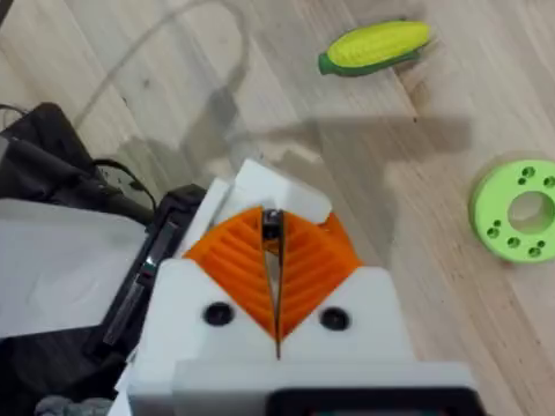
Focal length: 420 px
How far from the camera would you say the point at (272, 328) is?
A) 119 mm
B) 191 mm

A

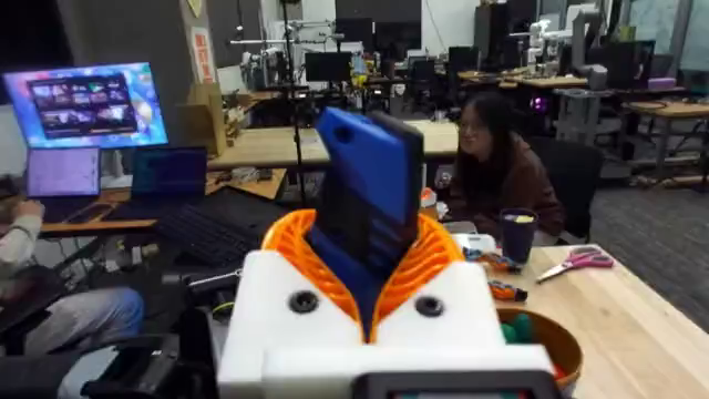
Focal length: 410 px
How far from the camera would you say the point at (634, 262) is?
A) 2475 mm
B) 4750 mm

A

